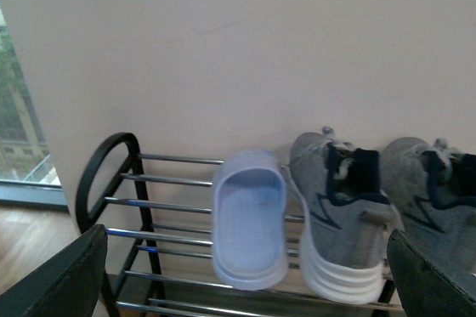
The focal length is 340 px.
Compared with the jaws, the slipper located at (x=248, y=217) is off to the right.
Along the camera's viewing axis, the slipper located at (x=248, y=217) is 426mm out.
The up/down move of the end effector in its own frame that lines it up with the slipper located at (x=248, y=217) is 205mm down.
